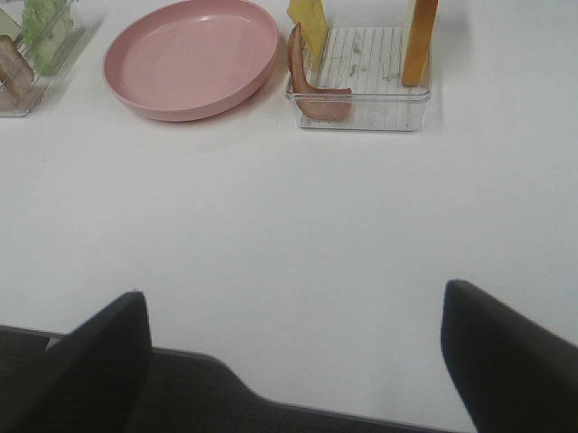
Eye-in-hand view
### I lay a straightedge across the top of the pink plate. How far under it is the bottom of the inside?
0.023 m

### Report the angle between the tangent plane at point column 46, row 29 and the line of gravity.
4°

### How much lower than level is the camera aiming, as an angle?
56°

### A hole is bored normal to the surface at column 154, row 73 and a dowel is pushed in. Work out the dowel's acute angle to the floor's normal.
2°

